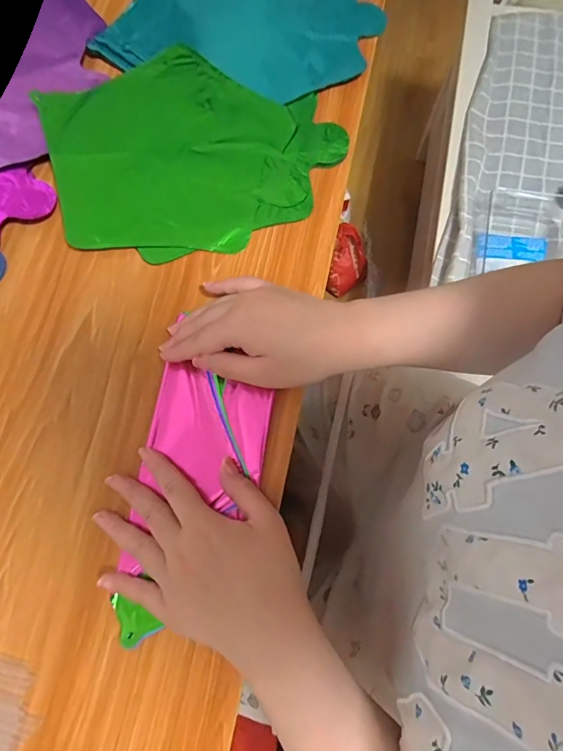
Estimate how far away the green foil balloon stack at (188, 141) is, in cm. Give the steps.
Endpoints: (47, 155), (347, 155)
True size ≈ 28.9 cm
Size in the image = 347 − 47 = 300 px
Focal length ≈ 420 px
Depth = focal length × true size / size in the image = 420 × 28.9 / 300 = 40.5 cm
